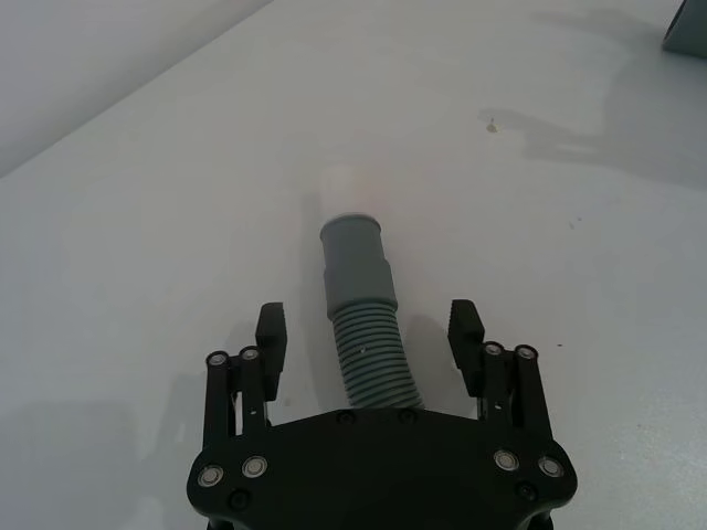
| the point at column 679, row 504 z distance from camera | 14 cm |
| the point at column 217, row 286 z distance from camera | 19 cm |
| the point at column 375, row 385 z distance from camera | 15 cm |
